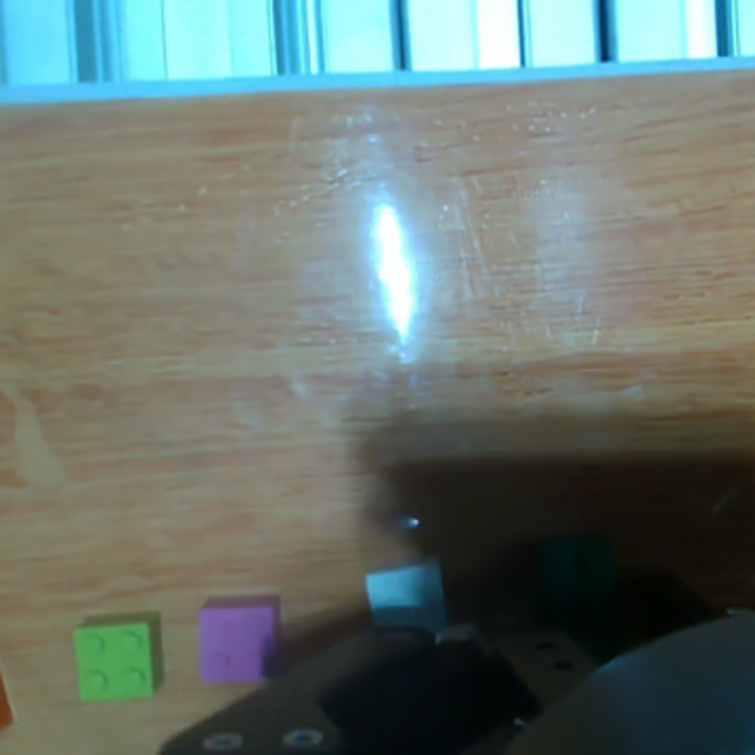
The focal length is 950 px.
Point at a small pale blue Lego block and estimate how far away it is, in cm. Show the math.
Position in the image: (407, 594)
Opposite edges: (372, 608), (442, 594)
Size in the image = √((442 - 372)² + (608 - 594)²) = 71 px
Physical size ≈ 1.5 cm
Distance from the camera = focal length · physical size / size in the image = 950 · 1.5 / 71 = 20.1 cm
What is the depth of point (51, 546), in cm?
21.4
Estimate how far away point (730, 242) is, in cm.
21.3
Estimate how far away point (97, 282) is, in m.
0.213
